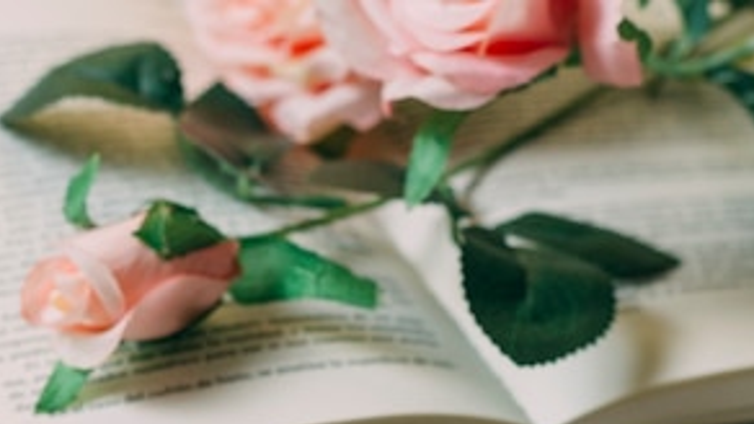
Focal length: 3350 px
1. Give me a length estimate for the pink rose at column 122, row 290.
0.056 meters
